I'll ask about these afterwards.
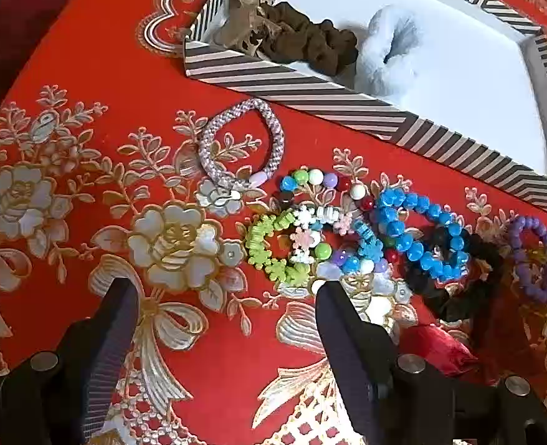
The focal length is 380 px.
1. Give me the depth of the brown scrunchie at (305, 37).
25.1 cm
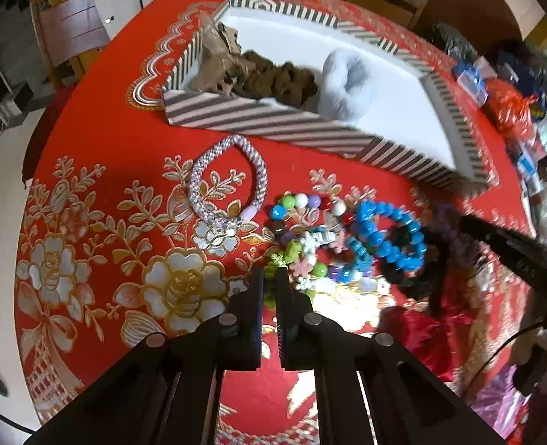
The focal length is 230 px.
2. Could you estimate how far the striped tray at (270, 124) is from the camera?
14.5 cm
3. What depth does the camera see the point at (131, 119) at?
14.6 cm
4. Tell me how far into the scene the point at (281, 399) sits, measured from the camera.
11.4 cm
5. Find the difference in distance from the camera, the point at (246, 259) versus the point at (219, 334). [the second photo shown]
6.4 cm
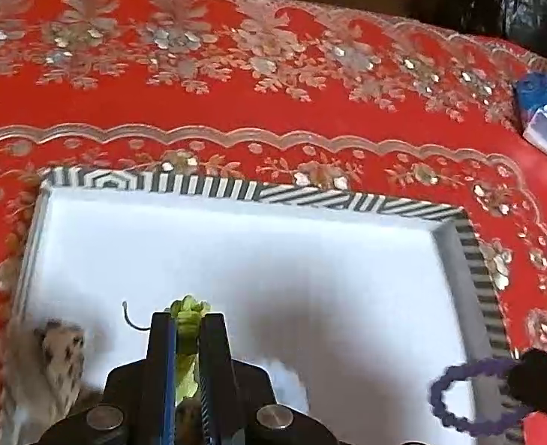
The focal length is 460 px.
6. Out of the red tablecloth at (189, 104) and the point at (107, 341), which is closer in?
the point at (107, 341)
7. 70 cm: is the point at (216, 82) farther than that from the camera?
no
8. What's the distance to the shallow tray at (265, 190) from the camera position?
32.3 cm
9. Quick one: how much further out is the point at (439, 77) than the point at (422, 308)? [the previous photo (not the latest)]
8.4 cm
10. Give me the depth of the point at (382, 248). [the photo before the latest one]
14.0 cm
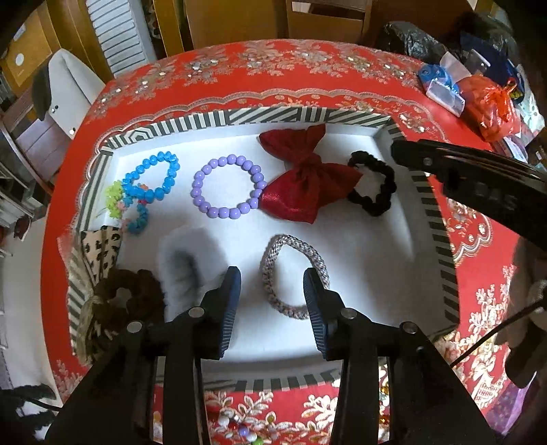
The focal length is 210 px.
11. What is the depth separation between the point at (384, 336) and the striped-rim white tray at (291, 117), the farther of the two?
12.6 cm
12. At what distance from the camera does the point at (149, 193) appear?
16.8 cm
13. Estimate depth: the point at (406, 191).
18.4 cm
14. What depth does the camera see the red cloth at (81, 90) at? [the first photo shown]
22.9 cm
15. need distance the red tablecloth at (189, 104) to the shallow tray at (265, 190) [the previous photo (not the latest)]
13.2 cm
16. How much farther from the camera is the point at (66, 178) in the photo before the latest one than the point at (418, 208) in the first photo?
5.5 cm
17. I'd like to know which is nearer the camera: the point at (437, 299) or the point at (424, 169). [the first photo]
the point at (437, 299)
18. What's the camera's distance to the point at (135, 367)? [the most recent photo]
4.6 cm
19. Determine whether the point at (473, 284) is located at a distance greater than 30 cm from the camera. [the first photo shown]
no
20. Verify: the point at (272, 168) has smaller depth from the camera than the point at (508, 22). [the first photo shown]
yes
